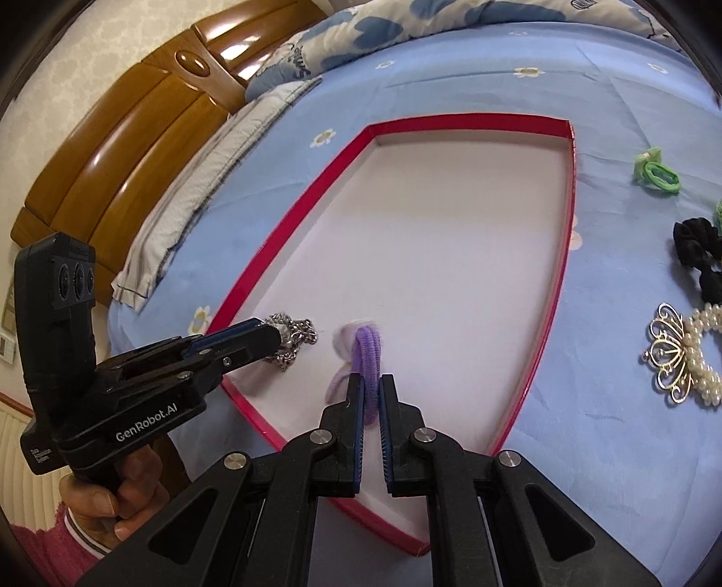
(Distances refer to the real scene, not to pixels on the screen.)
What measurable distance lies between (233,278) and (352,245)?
5.86 inches

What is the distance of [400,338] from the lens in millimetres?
153

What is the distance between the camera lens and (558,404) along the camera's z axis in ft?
0.32

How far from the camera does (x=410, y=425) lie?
0.285ft

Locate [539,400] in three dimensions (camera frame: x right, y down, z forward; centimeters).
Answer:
(7.8, 4.1, 10.5)

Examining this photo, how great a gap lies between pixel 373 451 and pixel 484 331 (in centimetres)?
8.3

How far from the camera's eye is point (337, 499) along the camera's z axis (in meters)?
0.10

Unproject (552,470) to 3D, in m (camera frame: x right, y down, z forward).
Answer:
(0.080, 0.070, 0.086)

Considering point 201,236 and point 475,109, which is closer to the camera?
point 475,109

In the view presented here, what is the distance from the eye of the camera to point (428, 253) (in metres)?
0.17

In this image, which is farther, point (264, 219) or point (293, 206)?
point (264, 219)

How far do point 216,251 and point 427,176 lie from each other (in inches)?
11.26

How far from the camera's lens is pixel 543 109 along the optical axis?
0.598ft

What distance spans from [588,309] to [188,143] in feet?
3.60

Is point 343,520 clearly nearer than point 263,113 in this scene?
Yes

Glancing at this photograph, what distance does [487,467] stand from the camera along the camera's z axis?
0.07 m

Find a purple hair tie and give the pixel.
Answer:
(368, 357)

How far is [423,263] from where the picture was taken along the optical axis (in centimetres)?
16.9
